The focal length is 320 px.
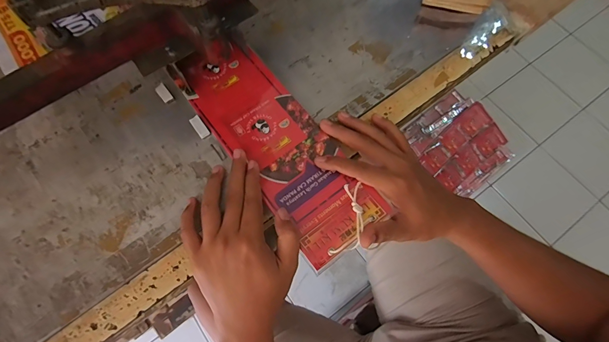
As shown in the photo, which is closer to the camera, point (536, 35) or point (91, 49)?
point (91, 49)

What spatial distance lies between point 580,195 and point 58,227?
1746mm

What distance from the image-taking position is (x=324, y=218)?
0.35 meters

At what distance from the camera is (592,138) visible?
1413mm

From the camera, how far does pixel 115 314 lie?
1.041ft

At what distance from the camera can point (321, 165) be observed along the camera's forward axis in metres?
0.36

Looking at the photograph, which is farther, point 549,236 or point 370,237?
point 549,236

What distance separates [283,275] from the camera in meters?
0.32

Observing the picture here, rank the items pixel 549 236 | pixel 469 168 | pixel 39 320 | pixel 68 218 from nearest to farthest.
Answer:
pixel 39 320 < pixel 68 218 < pixel 469 168 < pixel 549 236

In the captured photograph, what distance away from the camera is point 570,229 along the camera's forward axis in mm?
1424

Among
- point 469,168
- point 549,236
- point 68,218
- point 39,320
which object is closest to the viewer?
point 39,320

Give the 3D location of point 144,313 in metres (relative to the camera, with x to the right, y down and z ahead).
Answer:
(-0.160, 0.142, 0.323)

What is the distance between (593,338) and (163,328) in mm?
1167

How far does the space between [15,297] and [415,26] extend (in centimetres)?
55.5

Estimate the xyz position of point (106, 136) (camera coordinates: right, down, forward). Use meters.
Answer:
(-0.234, -0.040, 0.383)

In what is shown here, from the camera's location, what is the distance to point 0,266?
0.33 meters

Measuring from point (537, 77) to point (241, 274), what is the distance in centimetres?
179.7

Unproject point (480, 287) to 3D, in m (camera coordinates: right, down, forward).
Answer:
(0.267, 0.177, 0.491)

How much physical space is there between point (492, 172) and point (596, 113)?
59.6 cm

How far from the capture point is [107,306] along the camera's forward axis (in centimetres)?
32.0

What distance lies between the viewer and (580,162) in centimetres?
135.2

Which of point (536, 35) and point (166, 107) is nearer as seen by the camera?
point (166, 107)

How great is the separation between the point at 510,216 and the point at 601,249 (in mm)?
477
